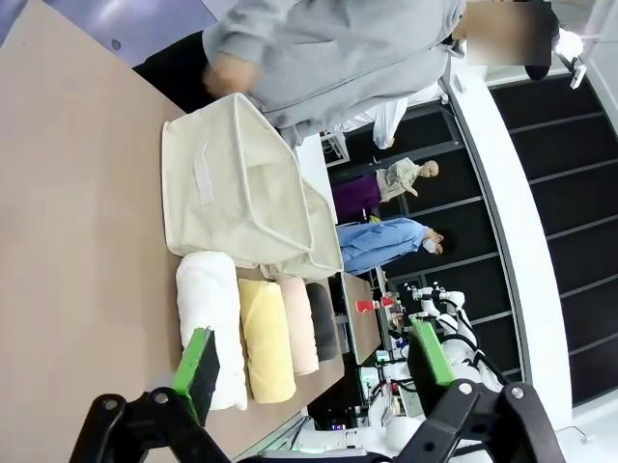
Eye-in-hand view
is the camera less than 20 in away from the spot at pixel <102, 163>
Yes
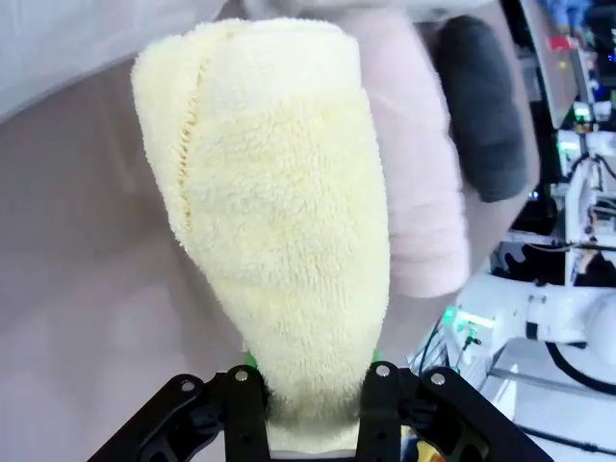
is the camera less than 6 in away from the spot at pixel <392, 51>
No
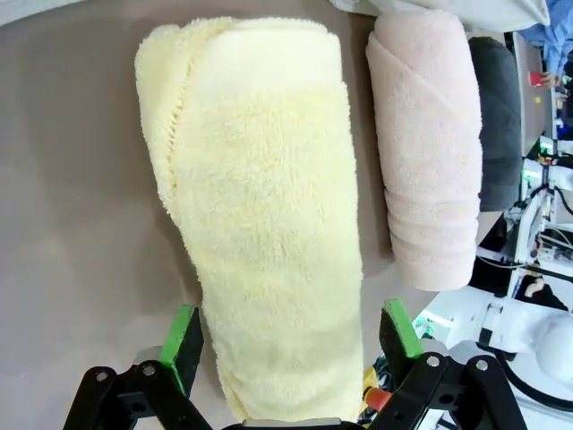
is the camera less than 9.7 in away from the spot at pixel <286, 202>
Yes
